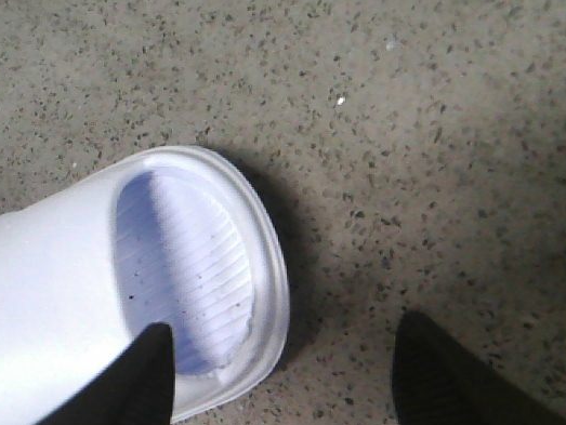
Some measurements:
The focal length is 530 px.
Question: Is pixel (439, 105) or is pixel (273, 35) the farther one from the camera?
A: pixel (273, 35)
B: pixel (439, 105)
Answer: A: pixel (273, 35)

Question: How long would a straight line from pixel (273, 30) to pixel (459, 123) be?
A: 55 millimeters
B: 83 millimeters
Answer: B: 83 millimeters

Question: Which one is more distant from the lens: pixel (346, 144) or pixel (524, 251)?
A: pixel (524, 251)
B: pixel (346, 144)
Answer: B: pixel (346, 144)

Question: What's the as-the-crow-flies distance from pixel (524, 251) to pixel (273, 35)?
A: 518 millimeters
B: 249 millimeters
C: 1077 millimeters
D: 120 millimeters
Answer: D: 120 millimeters

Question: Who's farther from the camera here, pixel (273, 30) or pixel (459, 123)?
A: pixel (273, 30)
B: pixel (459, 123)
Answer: A: pixel (273, 30)

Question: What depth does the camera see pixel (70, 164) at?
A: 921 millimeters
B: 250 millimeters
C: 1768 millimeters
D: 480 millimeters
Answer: B: 250 millimeters

